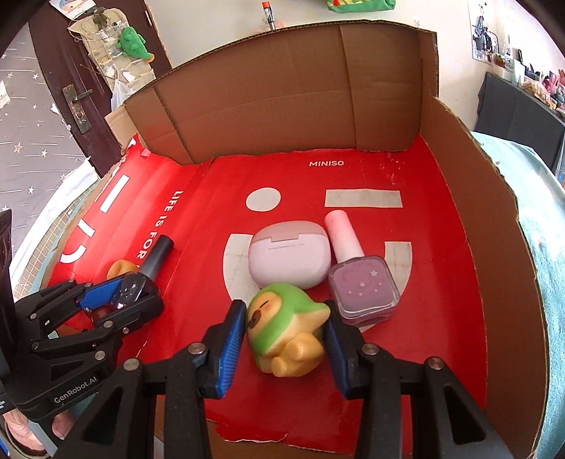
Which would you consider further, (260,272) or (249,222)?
(249,222)

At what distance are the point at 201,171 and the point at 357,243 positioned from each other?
21.4 cm

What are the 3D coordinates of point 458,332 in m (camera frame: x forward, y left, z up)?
(0.083, -0.093, -0.052)

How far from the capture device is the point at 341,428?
3.02 inches

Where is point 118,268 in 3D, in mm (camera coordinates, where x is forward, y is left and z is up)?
(173, 157, -33)

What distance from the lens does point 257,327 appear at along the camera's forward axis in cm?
9.3

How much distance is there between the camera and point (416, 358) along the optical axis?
0.300ft

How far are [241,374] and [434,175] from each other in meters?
0.199

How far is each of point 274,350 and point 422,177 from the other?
17.8cm

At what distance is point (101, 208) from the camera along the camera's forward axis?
0.214 meters

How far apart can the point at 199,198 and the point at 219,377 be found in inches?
7.67

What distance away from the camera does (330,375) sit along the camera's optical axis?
0.100 metres

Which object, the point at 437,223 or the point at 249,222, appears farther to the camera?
the point at 249,222

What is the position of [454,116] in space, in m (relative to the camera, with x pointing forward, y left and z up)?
(0.101, -0.110, 0.076)

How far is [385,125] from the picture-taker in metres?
0.191

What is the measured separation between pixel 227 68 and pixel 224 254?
0.594 feet

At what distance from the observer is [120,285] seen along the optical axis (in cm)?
14.9

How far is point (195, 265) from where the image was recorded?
0.555 ft

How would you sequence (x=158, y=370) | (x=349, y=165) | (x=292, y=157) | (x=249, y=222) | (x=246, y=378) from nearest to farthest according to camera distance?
(x=158, y=370) < (x=246, y=378) < (x=249, y=222) < (x=349, y=165) < (x=292, y=157)

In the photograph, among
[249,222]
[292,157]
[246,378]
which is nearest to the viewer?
[246,378]

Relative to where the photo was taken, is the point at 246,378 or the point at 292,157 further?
the point at 292,157

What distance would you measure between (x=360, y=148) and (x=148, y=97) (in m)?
0.260

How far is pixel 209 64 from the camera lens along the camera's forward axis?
0.581 ft
